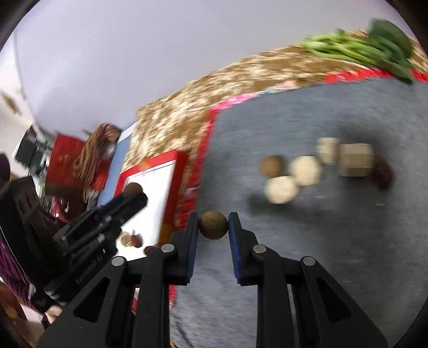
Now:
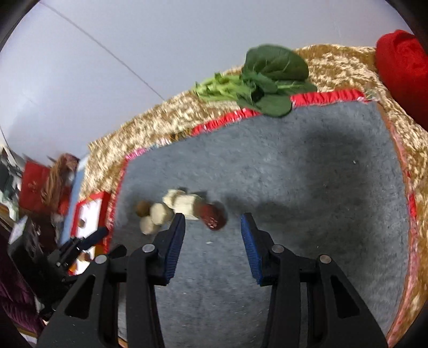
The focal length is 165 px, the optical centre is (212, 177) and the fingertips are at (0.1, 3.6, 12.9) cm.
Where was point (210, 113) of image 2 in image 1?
[340, 65]
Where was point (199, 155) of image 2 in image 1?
[344, 104]
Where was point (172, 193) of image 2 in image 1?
[331, 141]
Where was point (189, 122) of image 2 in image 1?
[311, 73]
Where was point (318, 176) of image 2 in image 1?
out of view
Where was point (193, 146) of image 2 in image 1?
[333, 94]
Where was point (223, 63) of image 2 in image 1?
[326, 27]
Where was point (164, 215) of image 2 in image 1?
[318, 171]
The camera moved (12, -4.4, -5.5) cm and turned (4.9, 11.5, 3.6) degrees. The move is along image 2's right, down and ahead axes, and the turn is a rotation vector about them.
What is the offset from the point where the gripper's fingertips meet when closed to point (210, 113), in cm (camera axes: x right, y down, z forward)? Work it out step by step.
In image 1: (340, 65)
Lens distortion: too large to triangulate
Depth by eye ≈ 21.9 cm
Right of the camera ≈ -0.3 cm
Down from the camera ≈ -8.9 cm
From the fingertips = (right, down, depth) - fingertips = (-0.3, -8.9, 21.9) - (0.1, 3.6, 12.9) = (-0.4, -12.5, 9.0) cm
Between the fingers? no
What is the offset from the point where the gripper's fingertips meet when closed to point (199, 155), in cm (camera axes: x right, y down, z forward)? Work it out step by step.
In image 1: (344, 104)
Lens distortion: too large to triangulate
Depth by eye ≈ 20.0 cm
Right of the camera = (x - centre x) × depth / focal length = (199 - 212) × 20.0 / 165 = -1.6 cm
Down from the camera = (y - centre y) × depth / focal length = (155 - 177) × 20.0 / 165 = -2.7 cm
From the fingertips = (right, down, depth) - fingertips = (-1.6, -2.7, 20.0) - (0.1, 3.6, 12.9) = (-1.7, -6.3, 7.1) cm
Between the fingers? no
